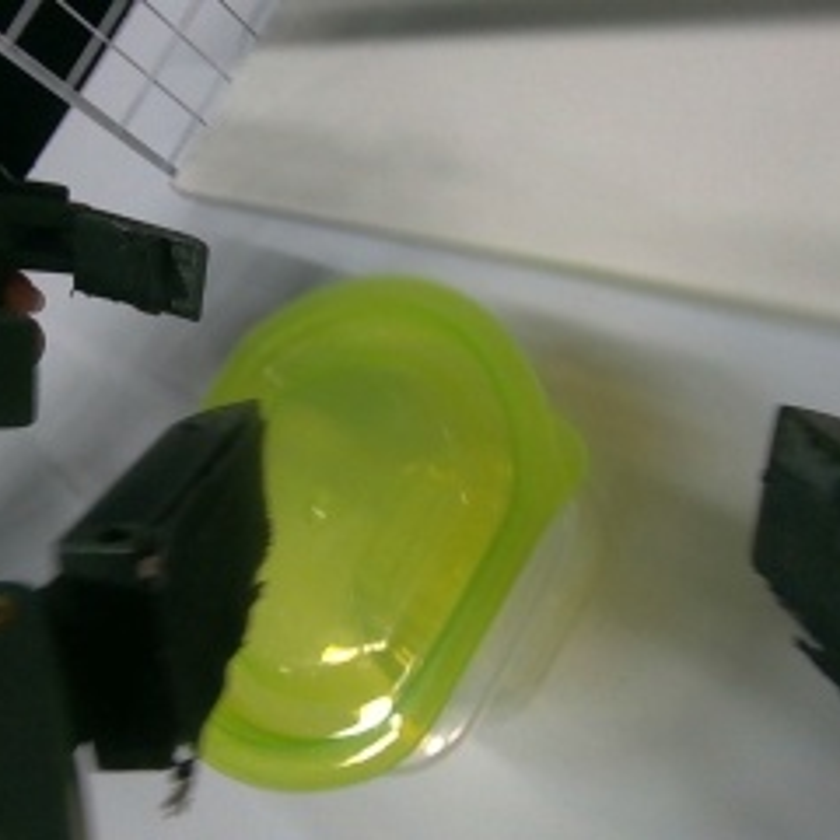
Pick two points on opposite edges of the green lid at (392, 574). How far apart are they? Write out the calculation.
True size ≈ 9.5 cm
Opposite edges: (387, 767), (401, 281)
Apparent size = √((401 - 387)² + (767 - 281)²) = 486 px
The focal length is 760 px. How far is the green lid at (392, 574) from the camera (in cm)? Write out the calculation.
Distance = focal length × true size / apparent size = 760 × 9.5 / 486 = 14.9 cm
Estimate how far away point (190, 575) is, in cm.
7.7
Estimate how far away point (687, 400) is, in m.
0.183
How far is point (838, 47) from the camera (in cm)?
18.2
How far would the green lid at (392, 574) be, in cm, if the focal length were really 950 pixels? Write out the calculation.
Distance = focal length × true size / apparent size = 950 × 9.5 / 486 = 18.6 cm
